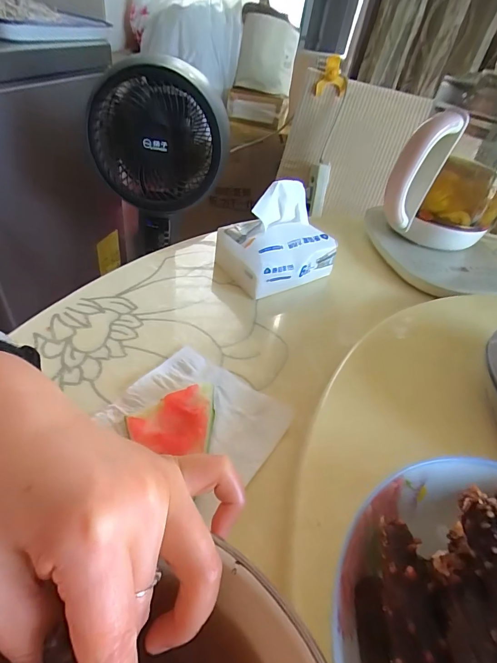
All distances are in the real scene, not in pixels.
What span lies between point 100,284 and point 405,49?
1194 mm

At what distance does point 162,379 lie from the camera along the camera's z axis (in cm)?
31.8

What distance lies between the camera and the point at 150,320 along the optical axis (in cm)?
37.6

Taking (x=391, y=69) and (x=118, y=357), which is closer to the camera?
(x=118, y=357)

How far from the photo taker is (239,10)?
931 mm

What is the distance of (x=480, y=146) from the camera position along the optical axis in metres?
0.450

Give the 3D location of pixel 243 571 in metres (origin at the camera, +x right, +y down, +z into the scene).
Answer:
(-0.002, 0.105, 0.156)

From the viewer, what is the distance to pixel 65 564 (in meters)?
0.116

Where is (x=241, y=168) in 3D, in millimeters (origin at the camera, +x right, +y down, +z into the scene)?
(-20, -469, 1027)

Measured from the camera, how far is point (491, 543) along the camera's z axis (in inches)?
5.76

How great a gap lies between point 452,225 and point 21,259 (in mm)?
1351

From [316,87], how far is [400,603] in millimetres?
953

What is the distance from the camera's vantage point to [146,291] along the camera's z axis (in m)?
0.406

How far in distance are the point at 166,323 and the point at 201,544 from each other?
25.7 centimetres

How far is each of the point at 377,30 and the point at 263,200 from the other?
1.005 metres

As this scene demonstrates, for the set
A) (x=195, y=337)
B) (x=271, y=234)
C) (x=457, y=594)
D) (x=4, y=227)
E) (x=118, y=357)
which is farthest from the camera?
(x=4, y=227)

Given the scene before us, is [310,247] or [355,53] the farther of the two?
[355,53]

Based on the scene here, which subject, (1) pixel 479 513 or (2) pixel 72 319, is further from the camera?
(2) pixel 72 319

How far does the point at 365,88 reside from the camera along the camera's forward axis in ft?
2.698

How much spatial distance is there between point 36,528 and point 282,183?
395 millimetres

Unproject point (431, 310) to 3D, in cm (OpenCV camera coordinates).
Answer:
(20.1, -2.3, 39.1)

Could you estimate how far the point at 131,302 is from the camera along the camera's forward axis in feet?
1.275

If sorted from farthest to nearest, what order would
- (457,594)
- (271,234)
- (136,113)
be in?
(136,113) > (271,234) > (457,594)
